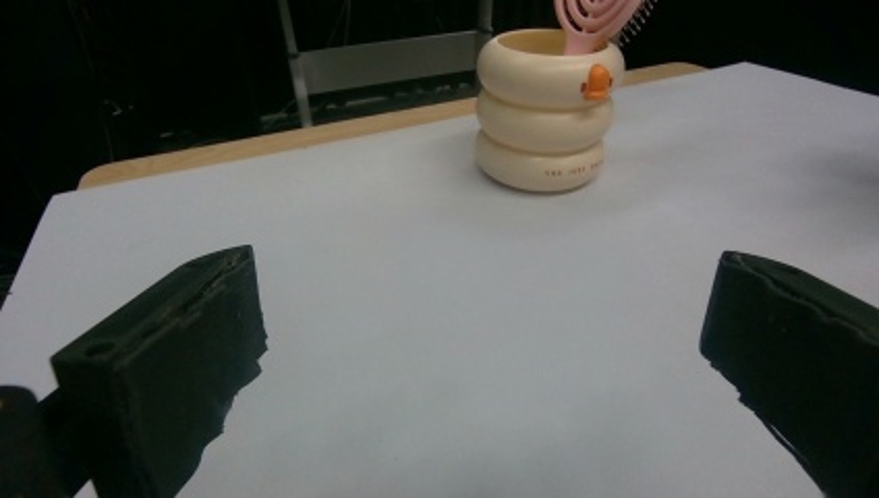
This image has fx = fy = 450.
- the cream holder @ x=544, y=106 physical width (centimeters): 9.8
